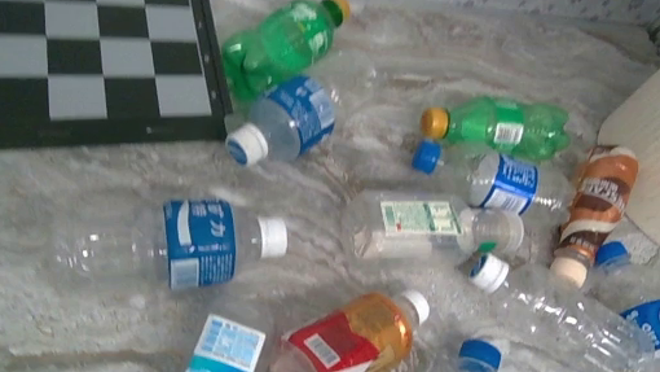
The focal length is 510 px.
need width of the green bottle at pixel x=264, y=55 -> 5.7 cm.
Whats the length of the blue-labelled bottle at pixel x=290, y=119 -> 9.9 cm.
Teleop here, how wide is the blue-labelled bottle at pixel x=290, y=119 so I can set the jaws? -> 5.8 cm.
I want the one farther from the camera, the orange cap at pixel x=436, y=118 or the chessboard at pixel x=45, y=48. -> The orange cap.
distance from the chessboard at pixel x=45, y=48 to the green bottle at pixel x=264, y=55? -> 17.6 cm.
